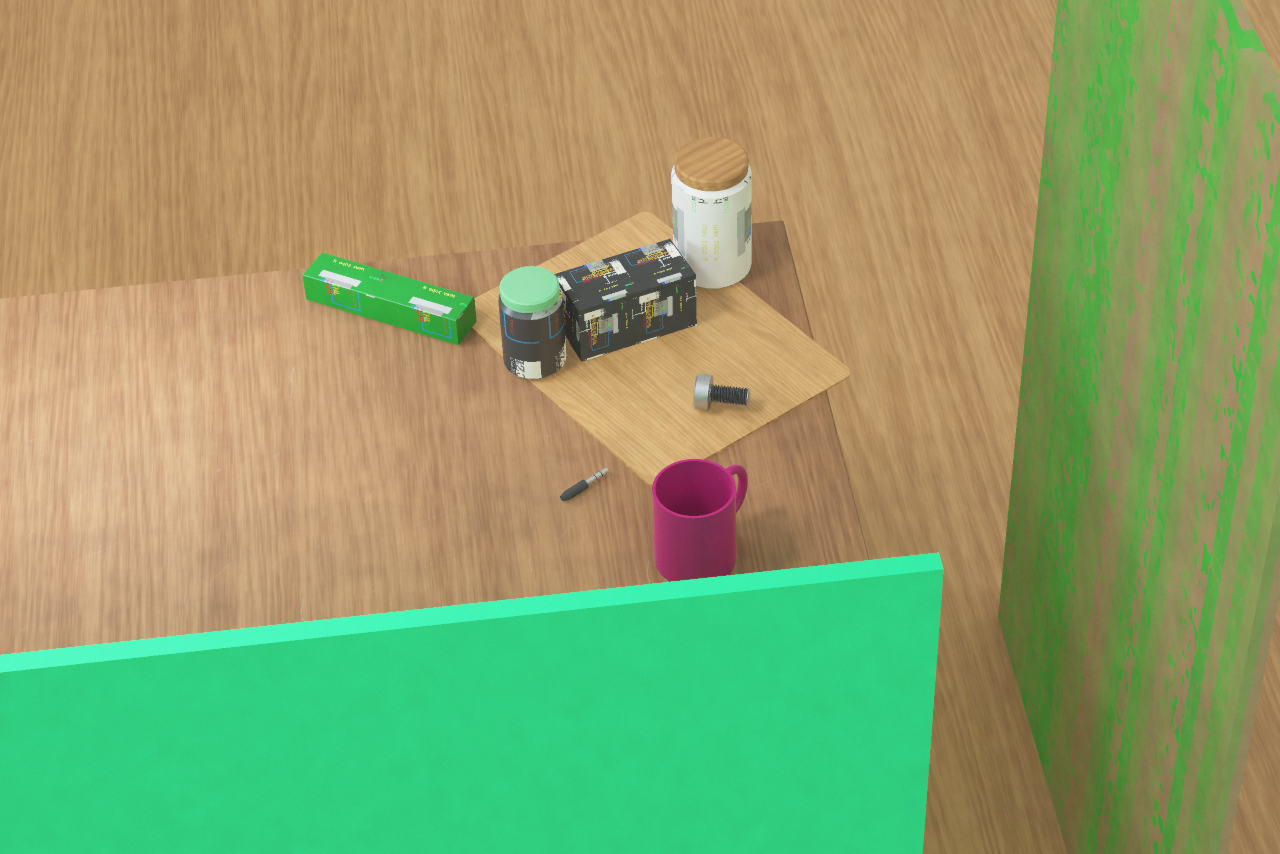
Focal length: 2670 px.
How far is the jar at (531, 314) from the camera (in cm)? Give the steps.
Actual size ≈ 12.0 cm
Opposite edges: (528, 266), (535, 378)
Size in pixels = √((535 - 528)² + (378 - 266)²) = 112 px
Distance = focal length · actual size / size in pixels = 2670 · 12.0 / 112 = 286.1 cm
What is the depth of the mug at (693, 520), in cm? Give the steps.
Actual size ≈ 7.9 cm
Opposite edges: (653, 520), (735, 520)
Size in pixels = 735 - 653 = 82 px
Distance = focal length · actual size / size in pixels = 2670 · 7.9 / 82 = 257.2 cm
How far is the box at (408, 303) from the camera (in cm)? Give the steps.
Actual size ≈ 19.9 cm
Opposite edges: (305, 273), (474, 323)
Size in pixels = √((474 - 305)² + (323 - 273)²) = 176 px
Distance = focal length · actual size / size in pixels = 2670 · 19.9 / 176 = 301.9 cm
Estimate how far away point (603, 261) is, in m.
2.871
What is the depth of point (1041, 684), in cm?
333.6
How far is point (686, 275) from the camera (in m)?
2.850
